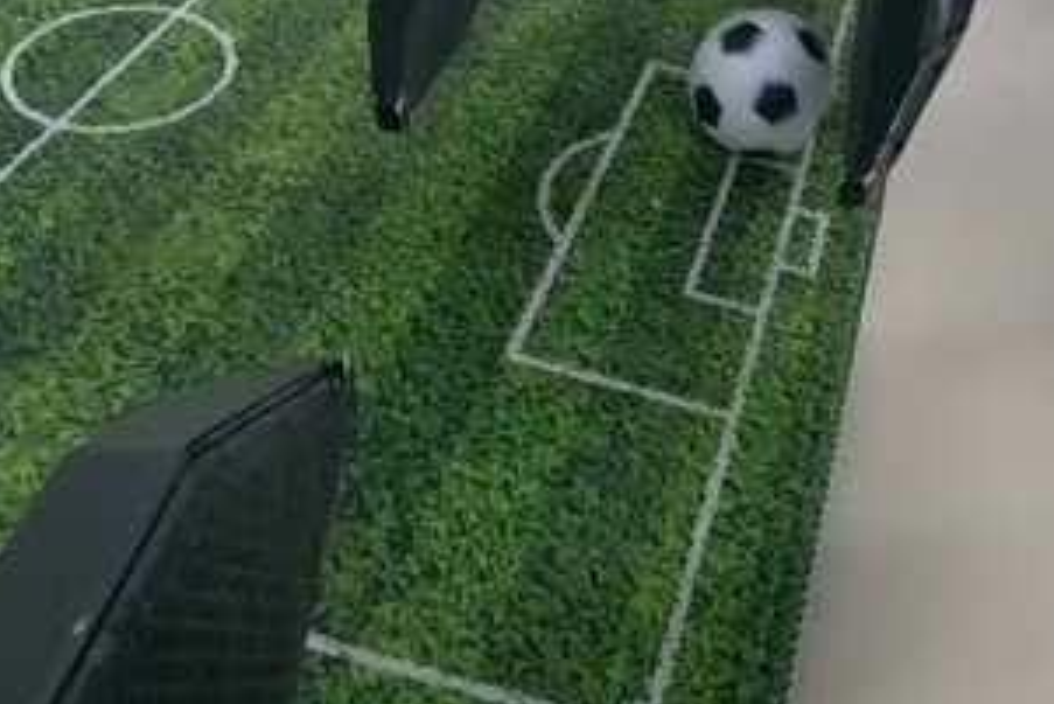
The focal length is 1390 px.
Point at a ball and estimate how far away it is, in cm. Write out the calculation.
Pixel: (761, 75)
Edge pixels: (759, 8), (759, 155)
Apparent span = 155 - 8 = 147 px
True span ≈ 2.2 cm
Distance from the camera = focal length * true span / apparent span = 1390 * 2.2 / 147 = 20.8 cm
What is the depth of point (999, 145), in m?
0.239
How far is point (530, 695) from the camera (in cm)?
14.0
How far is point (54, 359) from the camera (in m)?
0.164
